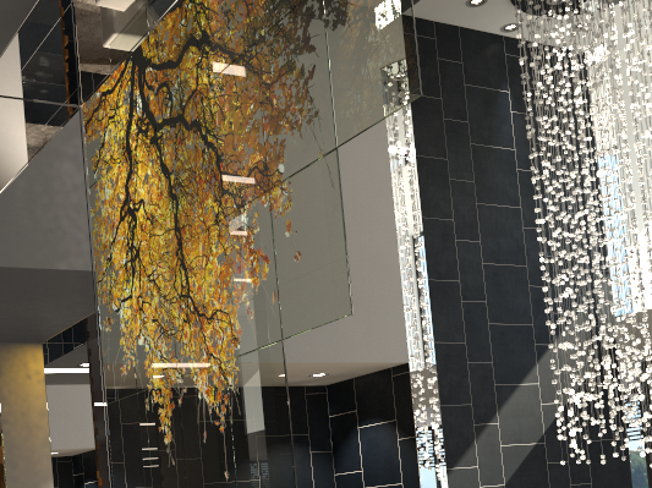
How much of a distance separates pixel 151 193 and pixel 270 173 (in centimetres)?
107

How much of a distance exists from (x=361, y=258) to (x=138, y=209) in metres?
4.26

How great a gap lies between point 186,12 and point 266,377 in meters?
1.65

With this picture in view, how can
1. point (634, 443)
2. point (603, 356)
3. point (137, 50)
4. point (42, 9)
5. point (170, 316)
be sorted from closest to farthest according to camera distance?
point (42, 9) → point (170, 316) → point (137, 50) → point (603, 356) → point (634, 443)

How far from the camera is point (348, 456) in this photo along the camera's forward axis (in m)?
9.78

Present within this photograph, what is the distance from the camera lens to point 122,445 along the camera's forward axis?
884 cm

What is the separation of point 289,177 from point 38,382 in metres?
1.41

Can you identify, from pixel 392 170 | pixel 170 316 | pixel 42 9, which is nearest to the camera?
pixel 42 9

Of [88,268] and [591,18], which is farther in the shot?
[591,18]

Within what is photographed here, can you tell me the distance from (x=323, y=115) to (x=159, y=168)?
1.32m

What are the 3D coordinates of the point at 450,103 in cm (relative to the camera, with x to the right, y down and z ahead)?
(112, -123, 1014)

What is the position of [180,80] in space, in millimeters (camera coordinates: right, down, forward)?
(-627, -682, 4722)

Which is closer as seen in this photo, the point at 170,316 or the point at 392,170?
the point at 170,316

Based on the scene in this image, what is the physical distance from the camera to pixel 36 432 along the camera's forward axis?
280 cm

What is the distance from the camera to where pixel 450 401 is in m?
9.28

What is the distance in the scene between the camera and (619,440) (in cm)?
1033

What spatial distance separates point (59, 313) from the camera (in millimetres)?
2936

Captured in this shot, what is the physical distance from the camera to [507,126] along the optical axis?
1048cm

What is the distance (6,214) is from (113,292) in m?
2.37

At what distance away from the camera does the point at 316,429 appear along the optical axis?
9955 millimetres

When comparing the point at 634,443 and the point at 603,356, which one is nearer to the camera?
the point at 603,356

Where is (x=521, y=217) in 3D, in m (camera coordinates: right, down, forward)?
(1.83, -0.22, 10.30)

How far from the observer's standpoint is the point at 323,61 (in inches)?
149
